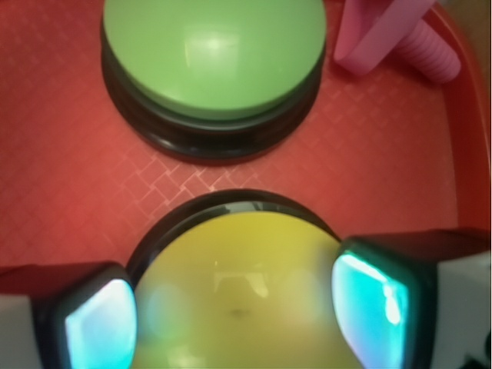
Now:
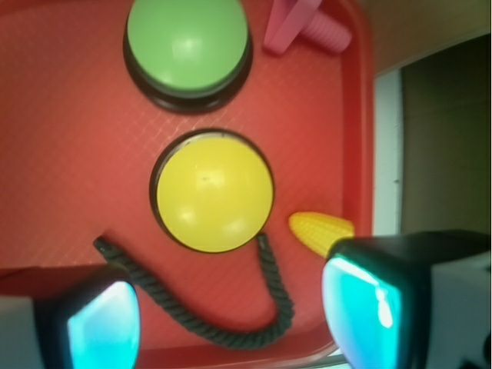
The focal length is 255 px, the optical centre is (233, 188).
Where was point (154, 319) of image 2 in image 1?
out of view
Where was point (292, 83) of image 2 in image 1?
[378, 123]
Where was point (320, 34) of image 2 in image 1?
[428, 51]
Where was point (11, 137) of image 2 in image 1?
out of view
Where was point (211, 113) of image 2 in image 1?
[246, 164]
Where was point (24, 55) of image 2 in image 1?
out of view
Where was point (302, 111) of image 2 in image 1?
[394, 168]
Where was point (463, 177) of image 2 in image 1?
out of view
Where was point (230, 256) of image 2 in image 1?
out of view
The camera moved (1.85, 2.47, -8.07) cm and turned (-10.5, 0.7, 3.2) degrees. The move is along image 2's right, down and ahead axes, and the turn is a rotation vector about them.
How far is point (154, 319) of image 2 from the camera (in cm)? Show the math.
Same point in image 1: out of view, so can't triangulate
Depth by eye ≈ 19.5 cm
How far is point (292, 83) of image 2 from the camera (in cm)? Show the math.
Same point in image 1: (378, 123)
Lens distortion: small
With the camera's turn undone = (378, 123) rotated by (10.5, -0.7, -3.2) degrees = (378, 62)
Parallax in x = 378 - 292 = 86 px
Pixels from centre = 378 - 233 = 145 px
Depth = (focal length · move right - pixels from centre · move ahead) / parallax = (255 · 1.85 - 145 · (-8.07)) / 86 = (471.75 - (-1170.15)) / 86 = 1641.9 / 86 = 19.1 cm
